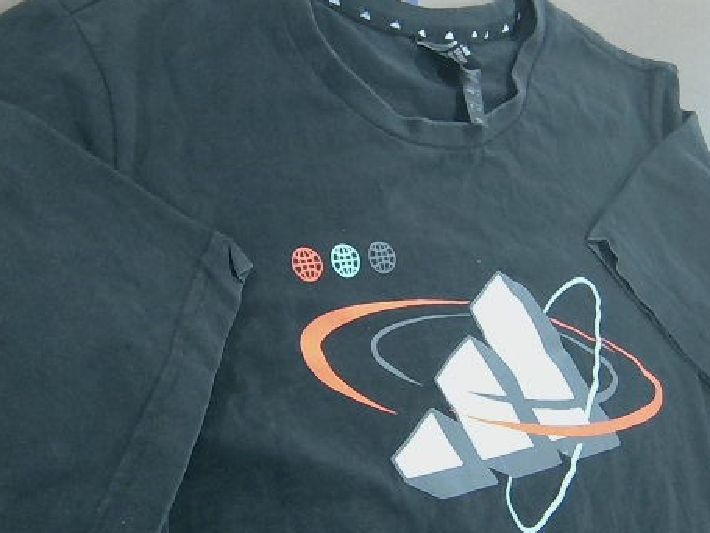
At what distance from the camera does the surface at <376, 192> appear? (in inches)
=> 15.4 in
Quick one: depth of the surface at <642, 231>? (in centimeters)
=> 50.7 cm
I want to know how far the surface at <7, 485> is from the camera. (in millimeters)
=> 250 mm
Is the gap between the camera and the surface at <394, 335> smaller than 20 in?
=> Yes
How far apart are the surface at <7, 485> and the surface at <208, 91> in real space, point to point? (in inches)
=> 7.9 in
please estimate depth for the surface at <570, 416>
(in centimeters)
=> 42.7 cm
